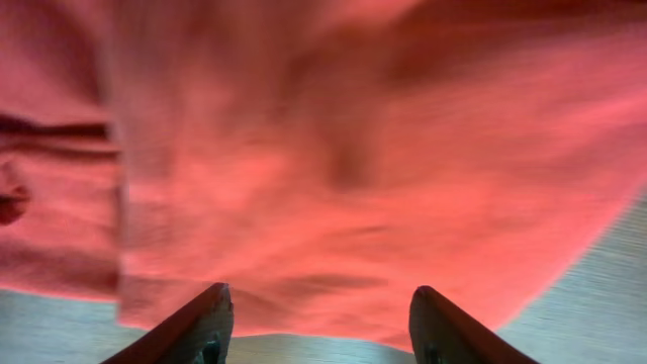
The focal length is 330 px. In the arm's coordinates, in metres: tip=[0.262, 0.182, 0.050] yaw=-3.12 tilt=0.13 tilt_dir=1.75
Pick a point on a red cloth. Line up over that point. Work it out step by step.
Red cloth: at (367, 148)
Spot straight below the gripper: (318, 189)
Offset right in the image ~ 0.020 m
Offset up in the image ~ 0.021 m
Image right, in the arm's axes = (cos(yaw), sin(yaw)) = (cos(-3.12), sin(-3.12)) = (-1.000, -0.022)
Image up, in the arm's axes = (-sin(yaw), cos(yaw)) = (0.022, -1.000)
Move = offset right * image right + offset up * image up = 0.020 * (-1.000, -0.022) + 0.021 * (0.022, -1.000) = (-0.020, -0.021) m
New position = tip + move = (0.262, 0.182) + (-0.020, -0.021) = (0.242, 0.161) m
Length of the move = sqrt((-0.020)**2 + (-0.021)**2) = 0.029 m
Lined up before the move (within 0.02 m)? 0.029 >= 0.02, so no
